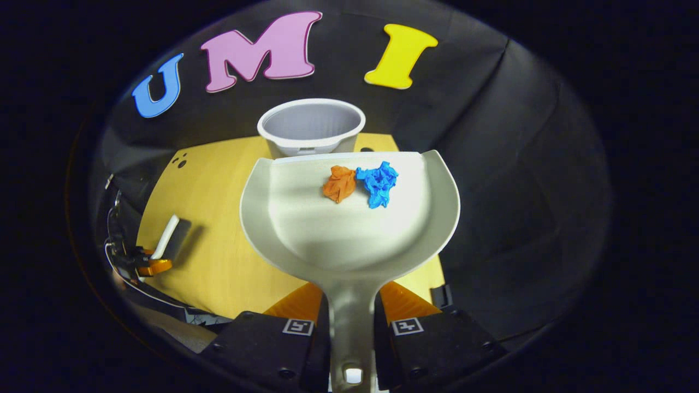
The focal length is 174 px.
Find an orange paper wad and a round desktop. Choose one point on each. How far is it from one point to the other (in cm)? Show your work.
Orange paper wad: pixel (339, 183), depth ≈ 17.7 cm
Round desktop: pixel (213, 218), depth ≈ 37.3 cm
Gap across the image ≈ 38.0 cm
Depth gap = 37.3 - 17.7 = 19.6 cm
Total distance = √(gap across the image² + depth gap²) = √(38.0² + 19.6²) = 42.8 cm
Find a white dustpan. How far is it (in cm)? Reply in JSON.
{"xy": [339, 230], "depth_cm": 16.6}
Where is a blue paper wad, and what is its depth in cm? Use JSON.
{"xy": [378, 181], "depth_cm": 17.8}
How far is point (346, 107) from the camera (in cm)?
36.1
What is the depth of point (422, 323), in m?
0.06
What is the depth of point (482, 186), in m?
0.47
